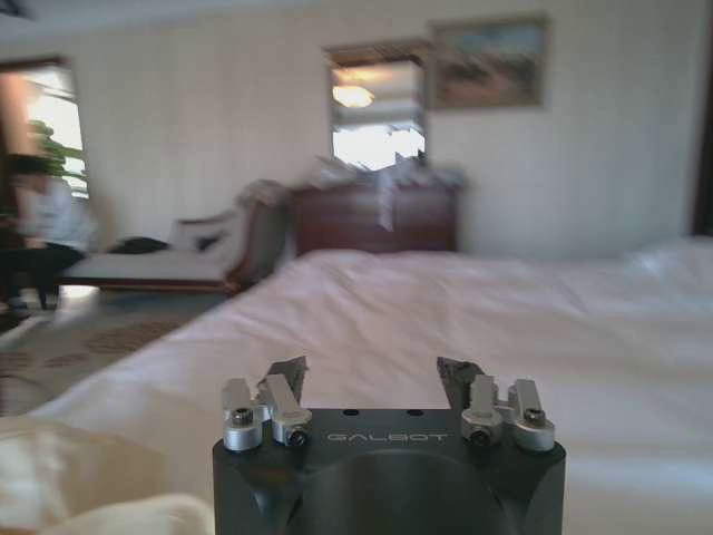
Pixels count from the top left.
The depth of the cloth @ (x=67, y=480) is 28 cm.
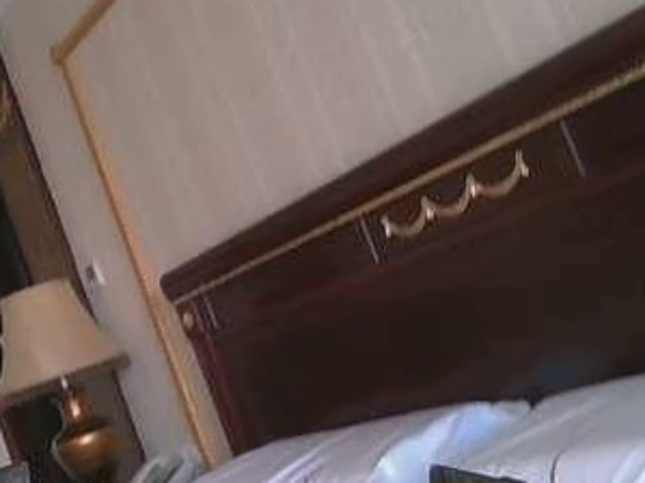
The depth of the headboard @ (x=544, y=259) is 154 cm.
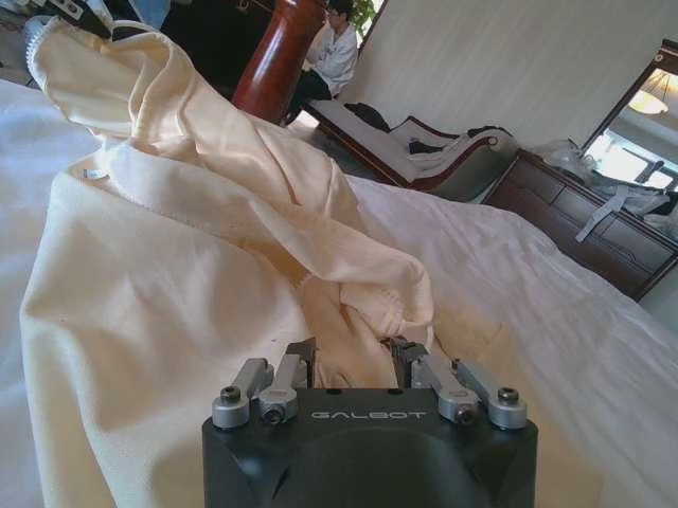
The depth of the clothes @ (x=213, y=266) is 25 cm.
